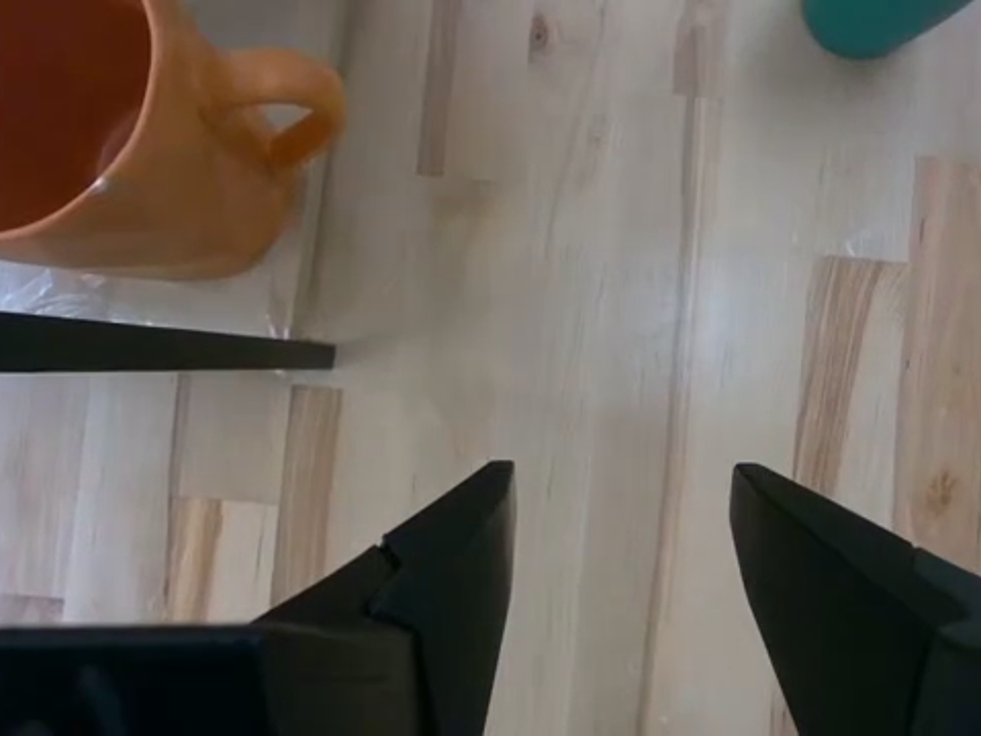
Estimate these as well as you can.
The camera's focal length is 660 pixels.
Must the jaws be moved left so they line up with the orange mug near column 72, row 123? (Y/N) Y
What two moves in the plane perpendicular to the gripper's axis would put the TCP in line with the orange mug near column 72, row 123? 0.175 m left / 0.059 m up.
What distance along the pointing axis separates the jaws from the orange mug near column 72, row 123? About 0.136 m.
